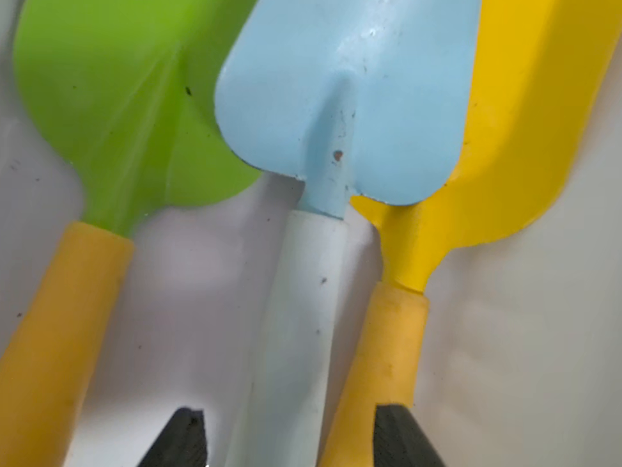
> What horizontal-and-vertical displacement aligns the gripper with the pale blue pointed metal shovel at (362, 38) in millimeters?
20 right, 71 up
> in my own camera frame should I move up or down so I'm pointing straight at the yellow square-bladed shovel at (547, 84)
up
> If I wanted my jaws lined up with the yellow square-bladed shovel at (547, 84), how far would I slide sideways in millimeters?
73 right
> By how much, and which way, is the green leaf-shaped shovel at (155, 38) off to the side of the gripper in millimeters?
33 left
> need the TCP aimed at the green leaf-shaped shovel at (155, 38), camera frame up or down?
up
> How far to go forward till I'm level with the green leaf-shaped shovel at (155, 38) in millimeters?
54
